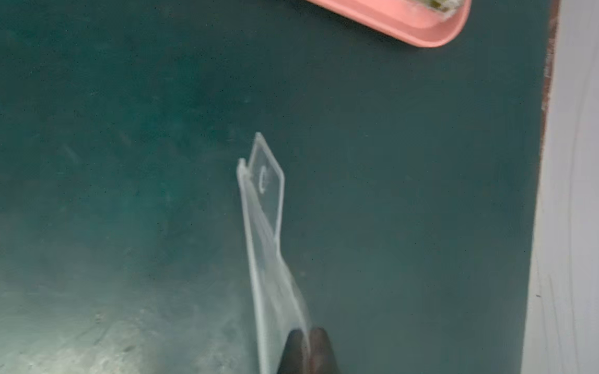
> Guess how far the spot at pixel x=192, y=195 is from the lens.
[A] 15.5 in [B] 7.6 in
B
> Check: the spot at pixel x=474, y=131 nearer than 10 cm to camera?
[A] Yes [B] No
B
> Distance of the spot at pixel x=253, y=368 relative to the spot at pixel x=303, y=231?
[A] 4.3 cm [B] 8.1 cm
B
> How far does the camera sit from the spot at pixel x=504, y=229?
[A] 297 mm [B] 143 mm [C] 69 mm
A
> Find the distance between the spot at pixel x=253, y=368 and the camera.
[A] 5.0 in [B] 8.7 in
B
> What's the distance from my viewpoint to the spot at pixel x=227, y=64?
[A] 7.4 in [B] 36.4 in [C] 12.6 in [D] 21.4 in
A
